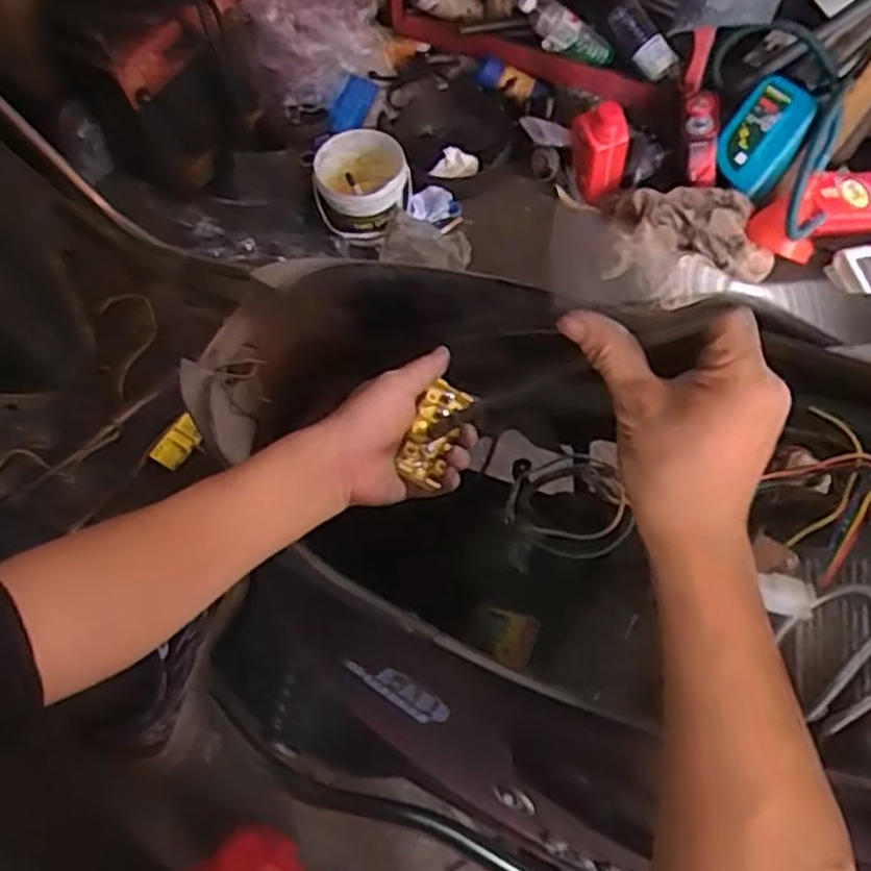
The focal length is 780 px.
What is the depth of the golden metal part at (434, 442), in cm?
57.8
